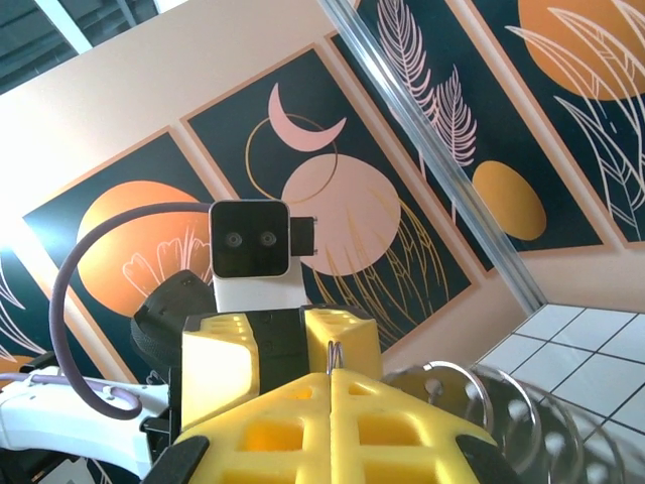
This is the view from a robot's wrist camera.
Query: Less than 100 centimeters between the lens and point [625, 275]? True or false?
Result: true
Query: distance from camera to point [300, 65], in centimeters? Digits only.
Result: 82.9
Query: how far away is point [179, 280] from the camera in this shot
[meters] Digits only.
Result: 0.284
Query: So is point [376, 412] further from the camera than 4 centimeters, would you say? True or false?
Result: true
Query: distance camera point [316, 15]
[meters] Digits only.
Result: 0.839
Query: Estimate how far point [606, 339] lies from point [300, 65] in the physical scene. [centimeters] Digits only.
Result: 74.5
